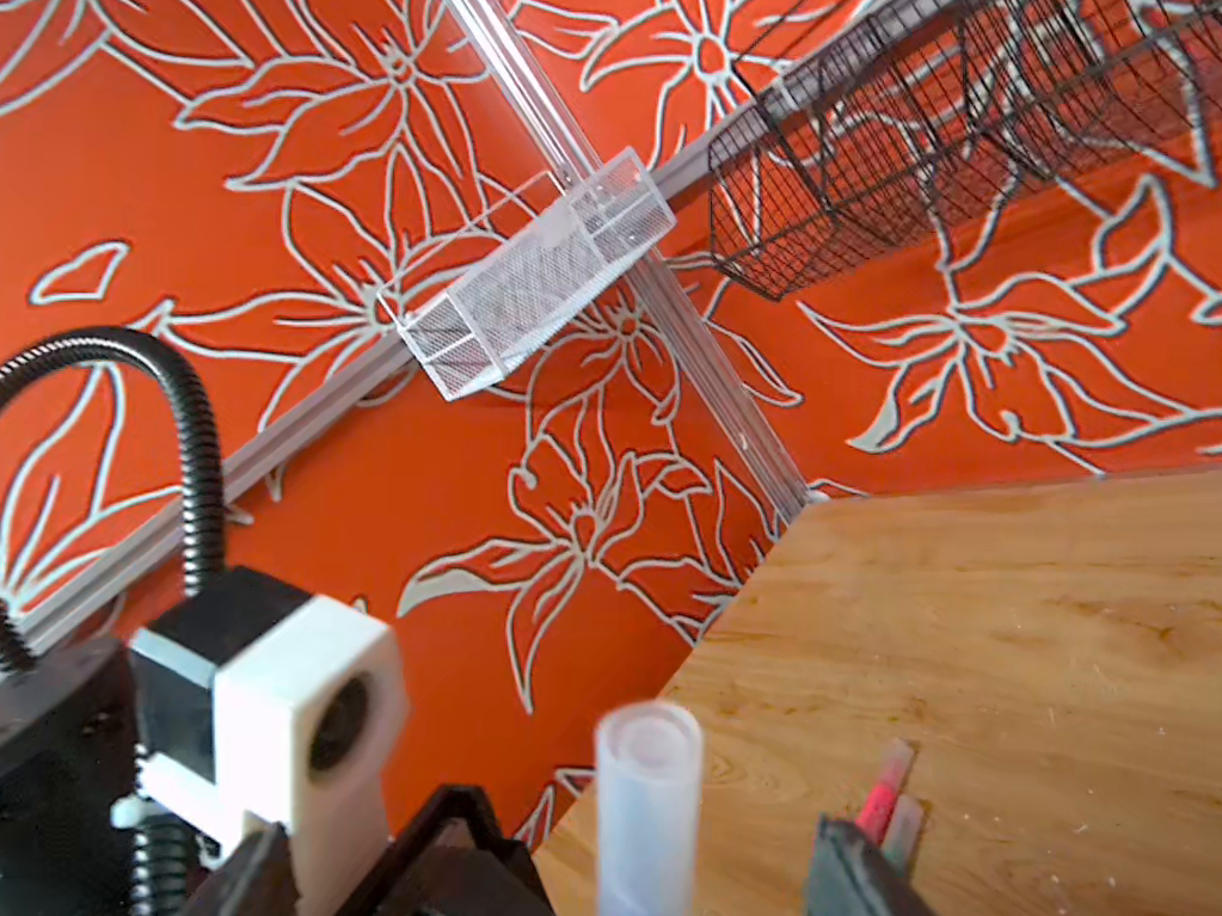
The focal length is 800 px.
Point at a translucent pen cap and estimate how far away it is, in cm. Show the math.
Position in the image: (645, 739)
Opposite edges: (598, 833), (696, 836)
Apparent span = √((696 - 598)² + (836 - 833)²) = 98 px
Actual span ≈ 1.4 cm
Distance = focal length × actual span / apparent span = 800 × 1.4 / 98 = 11.4 cm
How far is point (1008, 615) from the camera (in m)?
0.599
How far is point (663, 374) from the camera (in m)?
0.948
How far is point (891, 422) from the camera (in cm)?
82.6
